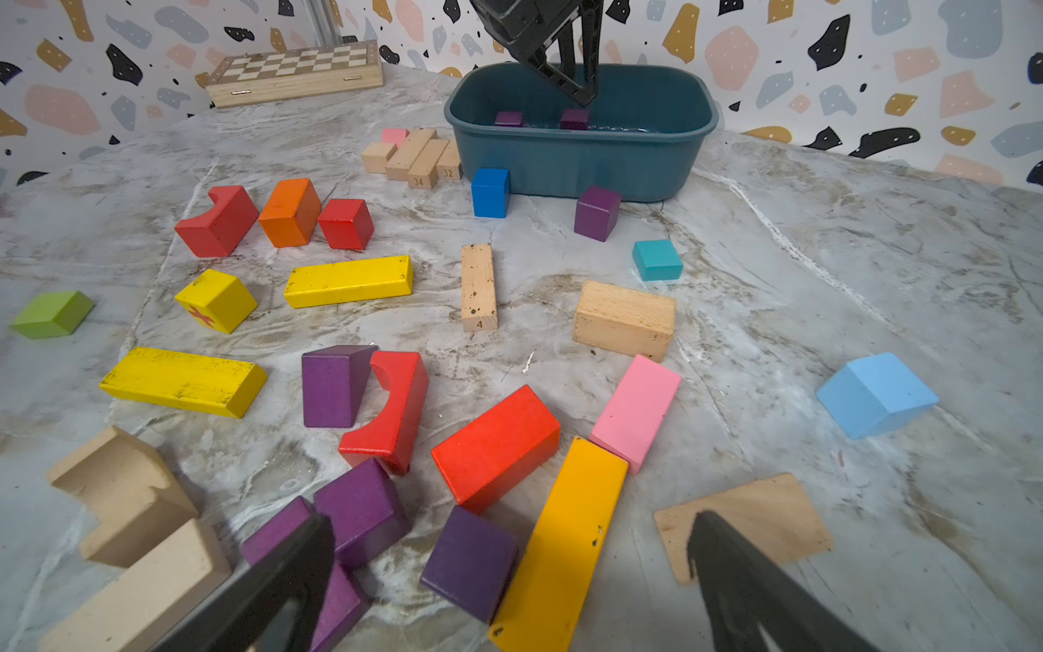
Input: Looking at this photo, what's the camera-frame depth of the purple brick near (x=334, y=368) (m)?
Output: 0.214 meters or so.
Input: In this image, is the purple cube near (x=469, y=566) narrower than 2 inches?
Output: yep
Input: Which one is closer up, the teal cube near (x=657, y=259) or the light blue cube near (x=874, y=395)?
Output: The light blue cube is the nearer one.
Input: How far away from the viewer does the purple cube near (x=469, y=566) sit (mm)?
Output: Approximately 147 millimeters.
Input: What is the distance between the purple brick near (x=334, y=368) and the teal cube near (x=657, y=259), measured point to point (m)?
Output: It comes to 0.233 meters.
